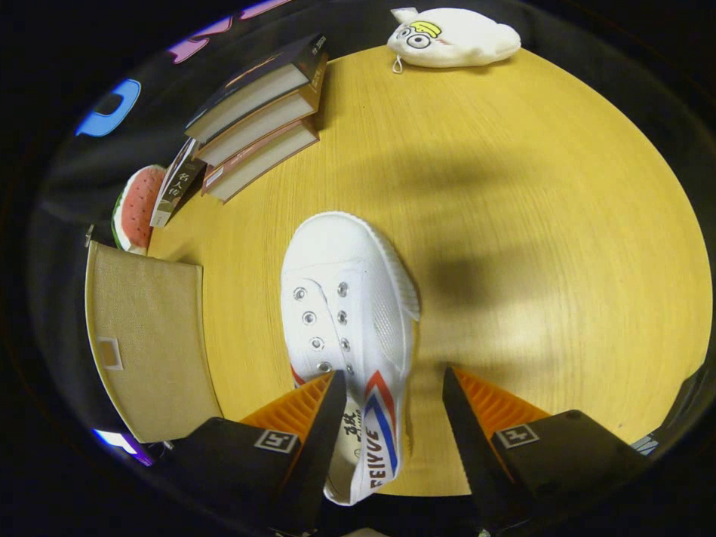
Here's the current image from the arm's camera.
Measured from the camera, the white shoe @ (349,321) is 0.15 metres away.
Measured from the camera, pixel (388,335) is 0.14 metres away.
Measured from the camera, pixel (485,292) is 0.15 metres away.
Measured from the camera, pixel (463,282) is 0.16 metres away.
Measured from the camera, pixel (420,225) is 0.18 metres away.
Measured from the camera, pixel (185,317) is 0.26 metres away.
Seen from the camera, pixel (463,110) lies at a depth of 0.18 metres.
